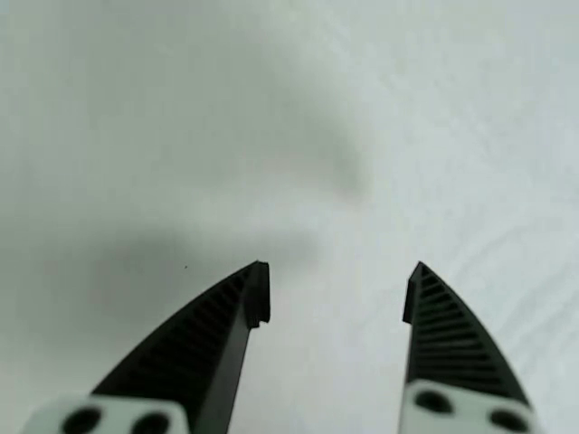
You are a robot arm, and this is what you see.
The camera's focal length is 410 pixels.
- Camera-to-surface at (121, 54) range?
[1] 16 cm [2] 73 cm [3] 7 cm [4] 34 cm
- 1
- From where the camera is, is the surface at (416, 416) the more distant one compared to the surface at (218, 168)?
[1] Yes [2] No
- 2
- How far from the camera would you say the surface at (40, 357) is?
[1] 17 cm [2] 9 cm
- 1
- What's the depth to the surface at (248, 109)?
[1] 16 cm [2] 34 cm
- 1
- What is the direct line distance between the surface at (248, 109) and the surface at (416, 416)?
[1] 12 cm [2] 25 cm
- 1
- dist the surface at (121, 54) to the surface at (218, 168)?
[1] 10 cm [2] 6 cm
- 2
